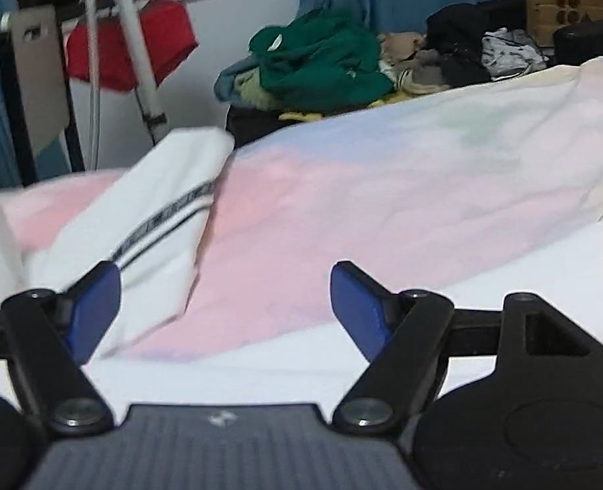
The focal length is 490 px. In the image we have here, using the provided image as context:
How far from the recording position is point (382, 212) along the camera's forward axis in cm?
46.6

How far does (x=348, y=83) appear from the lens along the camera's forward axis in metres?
1.34

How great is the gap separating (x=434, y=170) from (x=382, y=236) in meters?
0.12

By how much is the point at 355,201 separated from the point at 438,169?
10.2 centimetres

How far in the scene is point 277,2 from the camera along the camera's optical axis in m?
1.72

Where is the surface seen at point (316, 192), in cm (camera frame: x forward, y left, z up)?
(51.3, -1.5, 5.5)

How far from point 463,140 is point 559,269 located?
0.25 metres

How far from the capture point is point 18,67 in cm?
99.9

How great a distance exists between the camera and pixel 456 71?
133.6cm

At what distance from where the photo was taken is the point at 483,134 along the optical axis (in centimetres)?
55.8

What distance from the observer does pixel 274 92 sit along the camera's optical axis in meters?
1.35

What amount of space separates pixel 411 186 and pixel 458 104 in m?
0.21

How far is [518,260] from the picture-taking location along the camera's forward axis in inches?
14.46

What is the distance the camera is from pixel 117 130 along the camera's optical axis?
5.927ft

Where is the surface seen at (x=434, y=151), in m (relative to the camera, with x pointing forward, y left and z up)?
(0.541, -0.154, 0.102)

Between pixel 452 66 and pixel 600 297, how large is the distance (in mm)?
1195

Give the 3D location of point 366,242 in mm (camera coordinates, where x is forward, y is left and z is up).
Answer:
(434, -58, 1)
